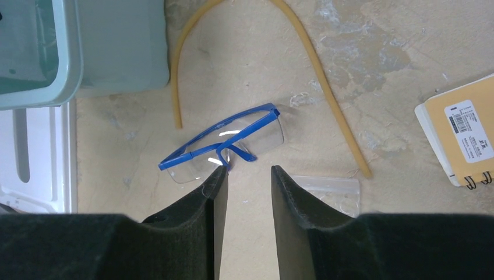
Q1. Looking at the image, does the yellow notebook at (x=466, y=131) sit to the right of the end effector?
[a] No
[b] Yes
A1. [b] Yes

